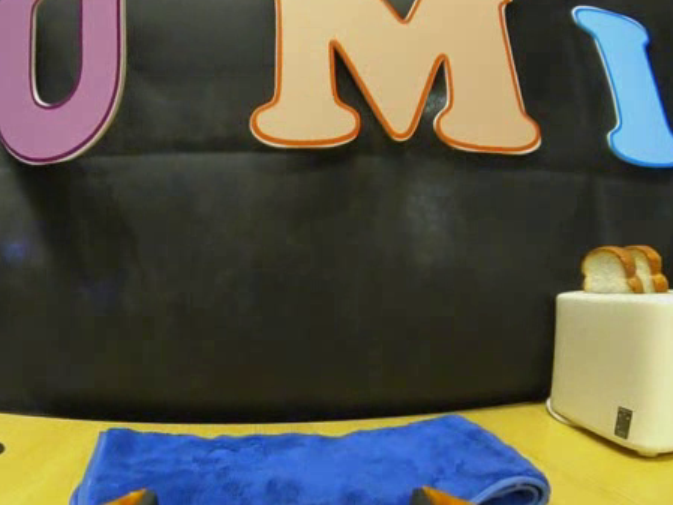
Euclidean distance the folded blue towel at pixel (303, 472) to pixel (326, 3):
55 cm
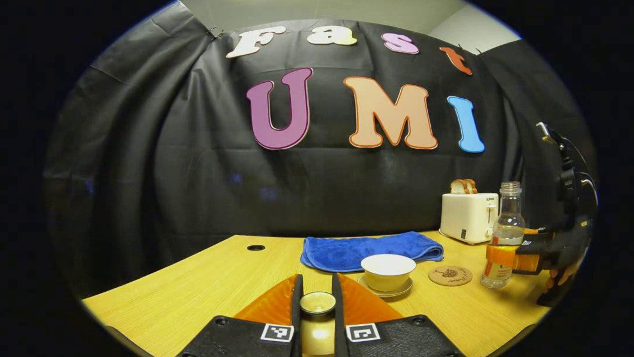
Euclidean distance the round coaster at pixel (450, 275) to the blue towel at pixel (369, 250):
19 cm
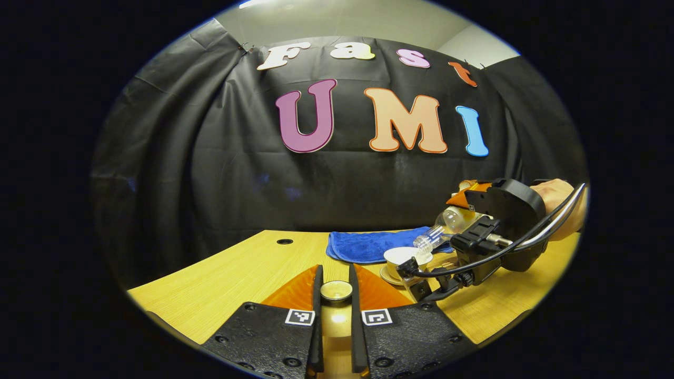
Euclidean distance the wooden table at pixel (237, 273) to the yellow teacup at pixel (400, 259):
31 cm
